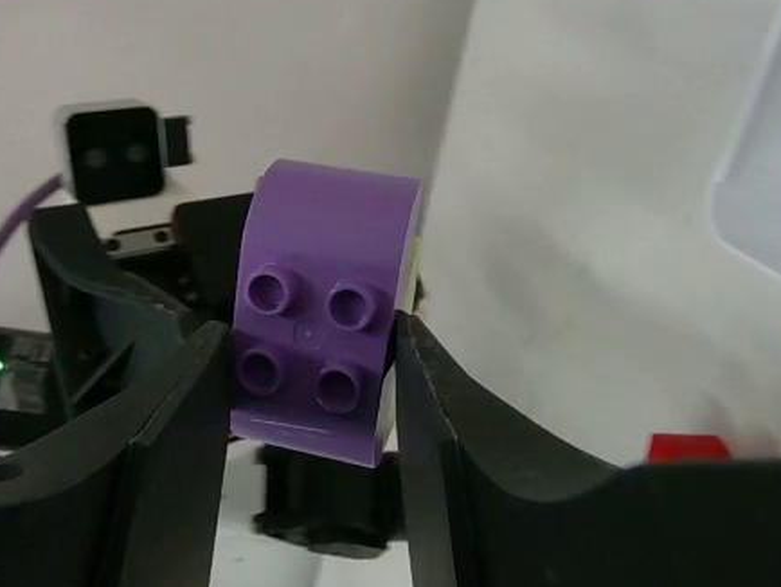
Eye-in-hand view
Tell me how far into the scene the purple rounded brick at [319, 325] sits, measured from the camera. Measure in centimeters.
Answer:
13.6 cm
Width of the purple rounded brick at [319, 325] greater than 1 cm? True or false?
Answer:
true
